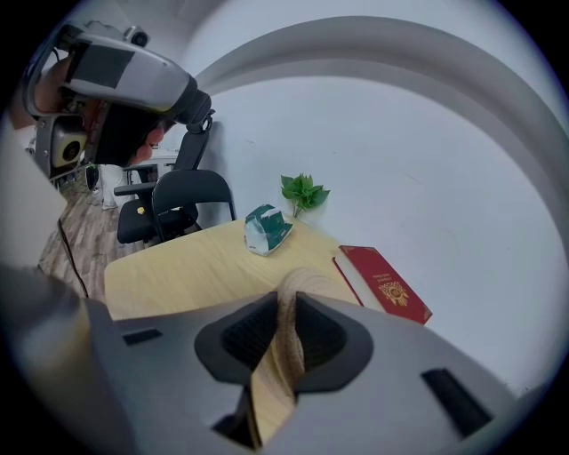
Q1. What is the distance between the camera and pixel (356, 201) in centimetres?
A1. About 43.5 centimetres from the camera.

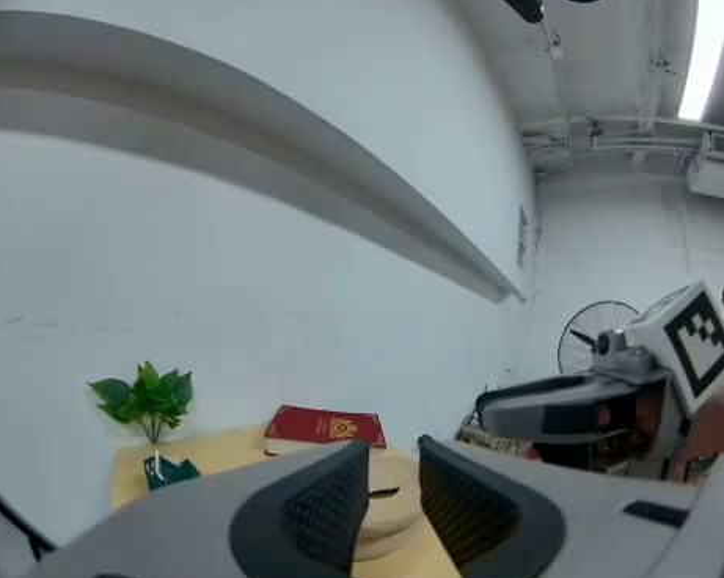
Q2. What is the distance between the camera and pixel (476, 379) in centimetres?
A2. About 171.7 centimetres from the camera.

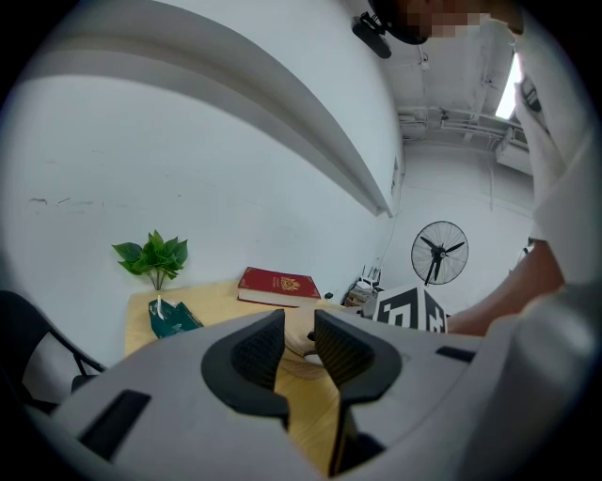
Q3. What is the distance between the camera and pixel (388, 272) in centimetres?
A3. About 231.8 centimetres from the camera.

